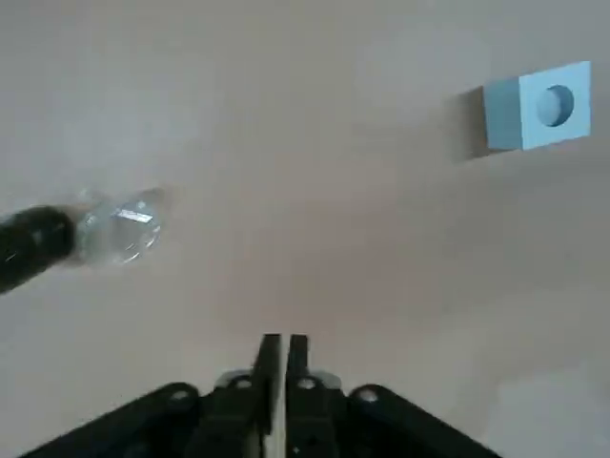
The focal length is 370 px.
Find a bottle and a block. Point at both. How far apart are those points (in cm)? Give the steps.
Bottle: pixel (39, 234), depth ~ 48.6 cm
Block: pixel (540, 109), depth ~ 46.1 cm
Gap in the image plane ~ 66.7 cm
Depth gap = 48.6 - 46.1 = 2.5 cm
Straight-line distance = sqrt(gap in the image plane**2 + depth gap**2) = sqrt(66.7**2 + 2.5**2) = 66.7 cm
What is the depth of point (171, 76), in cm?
48.4
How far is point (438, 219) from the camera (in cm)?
55.9
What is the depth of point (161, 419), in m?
0.095
